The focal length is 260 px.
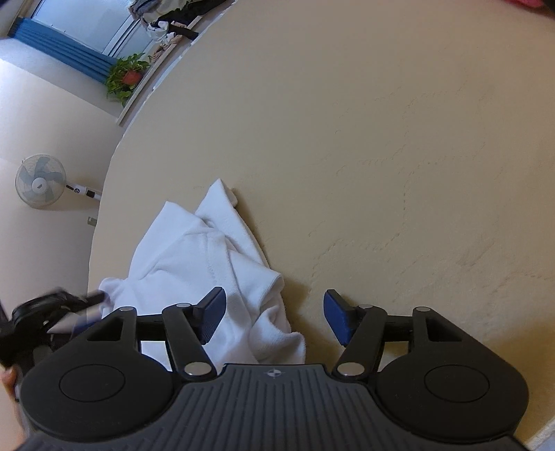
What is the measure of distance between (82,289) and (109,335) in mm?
1990

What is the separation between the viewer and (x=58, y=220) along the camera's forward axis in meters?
1.545

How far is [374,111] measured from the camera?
0.671 feet

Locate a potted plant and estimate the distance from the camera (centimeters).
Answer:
(127, 74), 166.2 centimeters

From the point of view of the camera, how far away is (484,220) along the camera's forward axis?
12.4 centimetres

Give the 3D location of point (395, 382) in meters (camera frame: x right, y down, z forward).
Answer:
(0.028, 0.035, 0.049)

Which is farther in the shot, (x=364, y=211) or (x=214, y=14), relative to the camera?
(x=214, y=14)

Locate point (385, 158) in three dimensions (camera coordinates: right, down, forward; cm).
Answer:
(8.4, -5.7, 18.5)

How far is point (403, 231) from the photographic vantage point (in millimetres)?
159

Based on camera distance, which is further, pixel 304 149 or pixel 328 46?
pixel 328 46

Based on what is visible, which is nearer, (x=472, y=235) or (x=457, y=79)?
(x=472, y=235)

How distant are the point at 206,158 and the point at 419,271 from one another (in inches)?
12.37

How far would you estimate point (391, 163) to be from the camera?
0.179 metres

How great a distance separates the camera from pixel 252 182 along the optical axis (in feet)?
0.880

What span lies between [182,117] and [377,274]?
54.8cm

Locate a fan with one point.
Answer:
[39,180]

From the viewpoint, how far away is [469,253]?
4.96 inches

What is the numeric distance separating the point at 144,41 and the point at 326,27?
2.429m

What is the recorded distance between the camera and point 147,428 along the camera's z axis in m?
0.035
